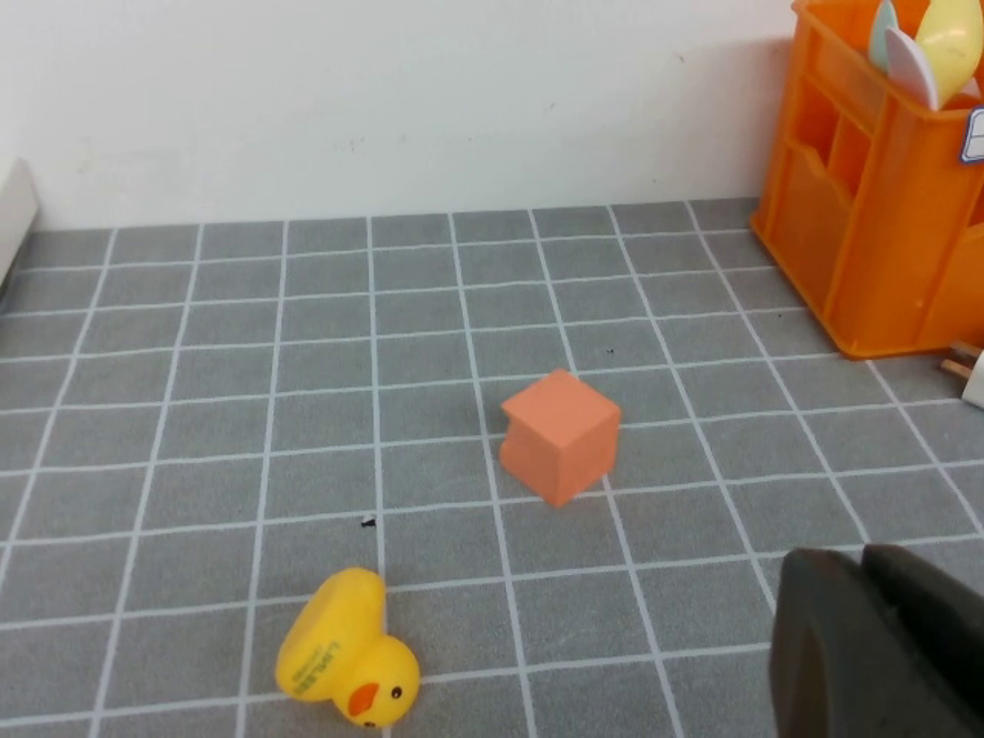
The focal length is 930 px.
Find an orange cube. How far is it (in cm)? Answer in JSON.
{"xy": [561, 437], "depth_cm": 38.0}
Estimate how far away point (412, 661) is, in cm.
32.5
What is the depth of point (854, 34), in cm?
49.6
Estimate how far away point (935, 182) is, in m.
0.406
